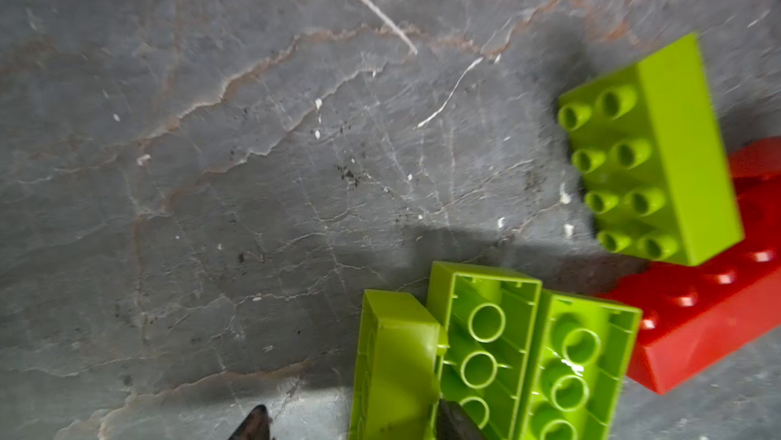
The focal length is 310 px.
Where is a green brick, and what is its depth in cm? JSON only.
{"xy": [395, 399], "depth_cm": 9.4}
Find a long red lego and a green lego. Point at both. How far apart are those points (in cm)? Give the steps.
Long red lego: pixel (711, 306), depth ≈ 10.4 cm
Green lego: pixel (638, 119), depth ≈ 9.4 cm
Gap across the image ≈ 6.5 cm
Depth gap = 10.4 − 9.4 = 1.0 cm
Straight-line distance = √(gap across the image² + depth gap²) = √(6.5² + 1.0²) = 6.6 cm
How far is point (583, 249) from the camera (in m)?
0.129
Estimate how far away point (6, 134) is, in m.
0.099
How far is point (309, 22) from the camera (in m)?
0.104
